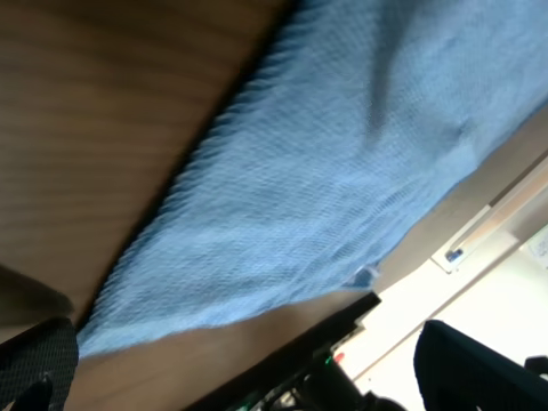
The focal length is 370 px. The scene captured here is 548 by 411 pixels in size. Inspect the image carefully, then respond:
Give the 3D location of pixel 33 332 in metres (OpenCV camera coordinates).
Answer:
(-0.053, 0.028, 0.076)

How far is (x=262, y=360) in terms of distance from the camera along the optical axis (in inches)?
15.47

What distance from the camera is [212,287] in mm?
147

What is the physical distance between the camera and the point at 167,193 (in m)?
0.087

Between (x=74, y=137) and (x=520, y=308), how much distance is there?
361.3cm

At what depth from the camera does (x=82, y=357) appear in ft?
0.387

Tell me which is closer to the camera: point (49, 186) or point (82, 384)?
point (49, 186)

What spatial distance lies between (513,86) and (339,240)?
0.443 ft

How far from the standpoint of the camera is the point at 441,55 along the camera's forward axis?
132 millimetres

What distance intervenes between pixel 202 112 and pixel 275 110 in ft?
0.072

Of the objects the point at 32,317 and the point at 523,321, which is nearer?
the point at 32,317

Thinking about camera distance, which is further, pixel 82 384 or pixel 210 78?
pixel 82 384

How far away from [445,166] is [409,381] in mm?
3428

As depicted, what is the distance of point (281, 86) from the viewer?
86 millimetres

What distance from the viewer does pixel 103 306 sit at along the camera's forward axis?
10.0cm

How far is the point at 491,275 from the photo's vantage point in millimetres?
3114

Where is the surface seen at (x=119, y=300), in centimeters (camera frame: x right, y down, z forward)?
(-4.4, 2.7, 10.2)

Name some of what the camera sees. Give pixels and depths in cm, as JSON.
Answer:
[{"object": "cloth", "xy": [332, 171], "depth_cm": 14.1}]
